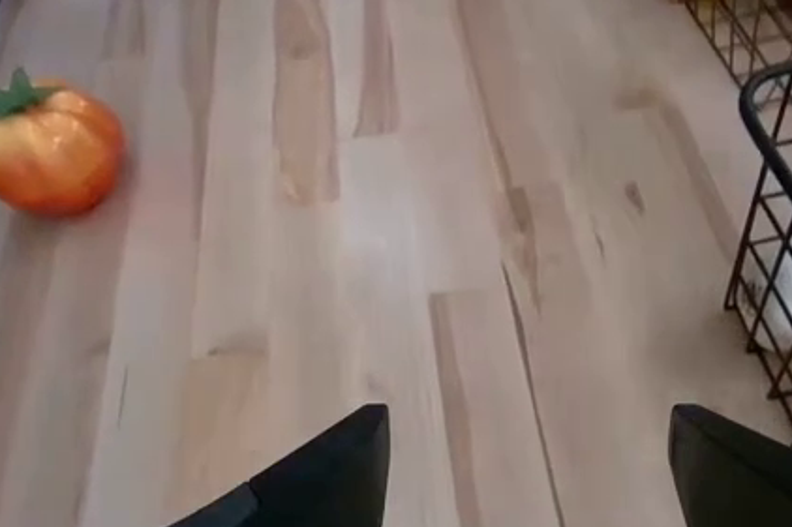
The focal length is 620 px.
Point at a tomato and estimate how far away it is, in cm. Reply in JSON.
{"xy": [45, 132], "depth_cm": 34.0}
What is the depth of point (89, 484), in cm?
29.7
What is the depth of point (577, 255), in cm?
34.1
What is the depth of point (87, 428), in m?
0.312
